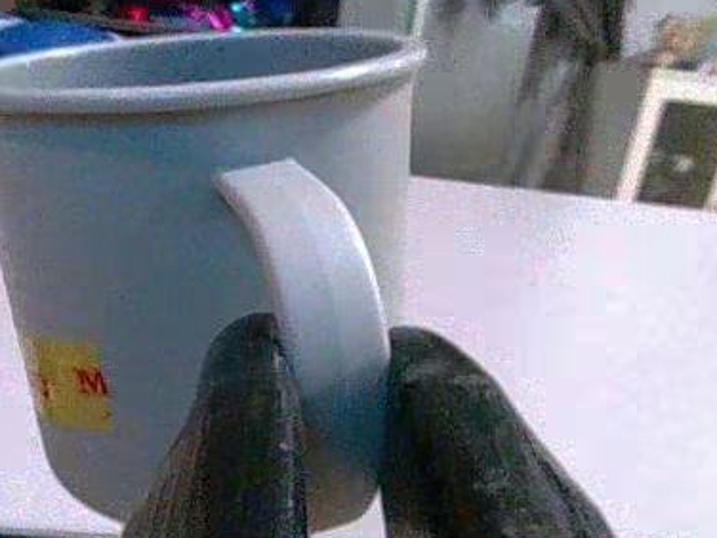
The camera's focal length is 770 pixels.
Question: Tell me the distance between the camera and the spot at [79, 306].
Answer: ~0.120 metres

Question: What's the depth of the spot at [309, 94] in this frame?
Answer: ~0.109 metres

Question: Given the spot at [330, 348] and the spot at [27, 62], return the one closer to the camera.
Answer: the spot at [330, 348]

